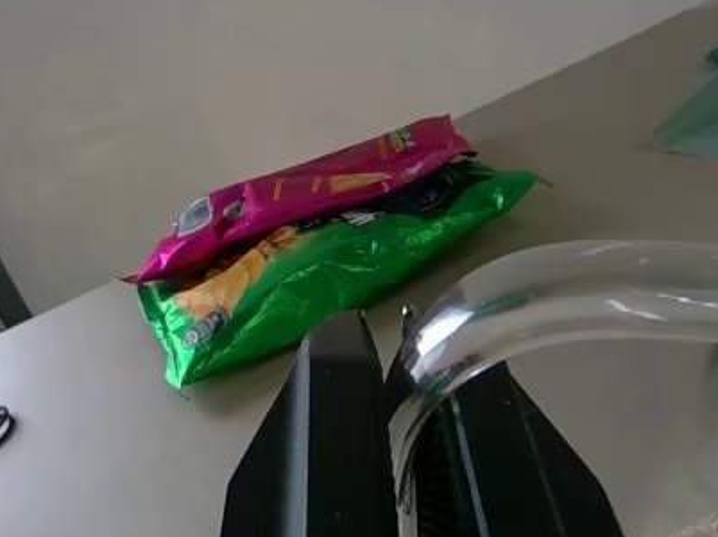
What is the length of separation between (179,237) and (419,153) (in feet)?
0.467

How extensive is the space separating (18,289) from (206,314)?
334 mm

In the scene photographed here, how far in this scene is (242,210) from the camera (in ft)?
1.232

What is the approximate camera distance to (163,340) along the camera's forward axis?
1.100ft

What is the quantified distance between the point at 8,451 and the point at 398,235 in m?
0.200

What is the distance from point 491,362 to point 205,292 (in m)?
0.265

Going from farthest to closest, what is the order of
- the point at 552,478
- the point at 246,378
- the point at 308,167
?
the point at 308,167
the point at 246,378
the point at 552,478

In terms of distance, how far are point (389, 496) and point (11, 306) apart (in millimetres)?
590

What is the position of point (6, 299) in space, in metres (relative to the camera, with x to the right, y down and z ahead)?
(-0.294, 0.026, 0.570)

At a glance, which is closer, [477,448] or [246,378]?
[477,448]

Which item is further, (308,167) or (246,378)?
(308,167)

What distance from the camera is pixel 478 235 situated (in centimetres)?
35.6

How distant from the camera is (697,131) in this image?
39.1 centimetres

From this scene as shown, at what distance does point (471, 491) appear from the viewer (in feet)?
0.209

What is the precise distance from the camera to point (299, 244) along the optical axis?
1.095 feet

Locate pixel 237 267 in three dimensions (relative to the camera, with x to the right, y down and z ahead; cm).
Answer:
(-5.8, -0.1, 33.4)

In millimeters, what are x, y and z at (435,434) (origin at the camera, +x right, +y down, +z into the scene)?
(8, 16, 71)

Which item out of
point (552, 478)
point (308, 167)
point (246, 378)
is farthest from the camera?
point (308, 167)

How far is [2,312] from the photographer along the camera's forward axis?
22.58 inches

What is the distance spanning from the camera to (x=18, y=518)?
0.257 metres

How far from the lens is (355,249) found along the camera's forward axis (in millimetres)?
326

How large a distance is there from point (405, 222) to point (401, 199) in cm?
2.7
